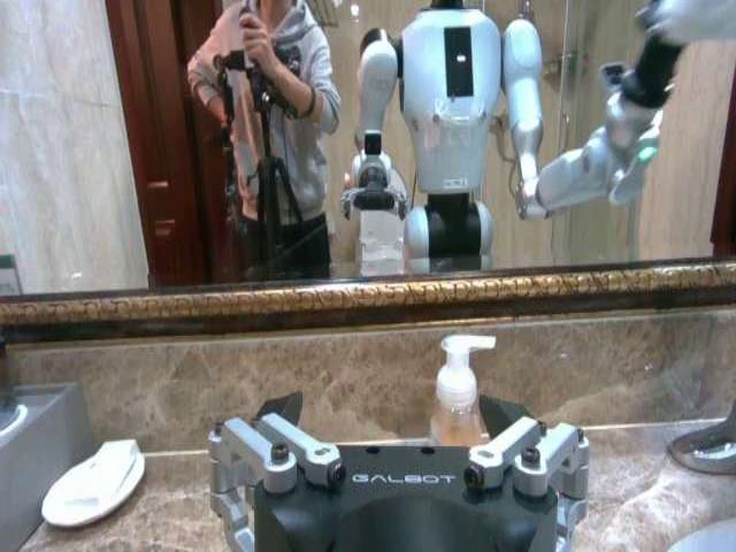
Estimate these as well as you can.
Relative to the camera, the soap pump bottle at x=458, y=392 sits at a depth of 30.5 centimetres.
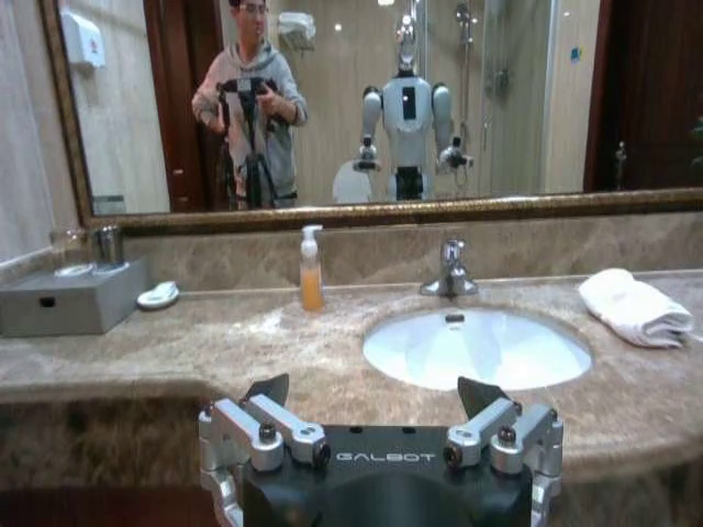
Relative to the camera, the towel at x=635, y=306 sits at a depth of 54.6 centimetres.
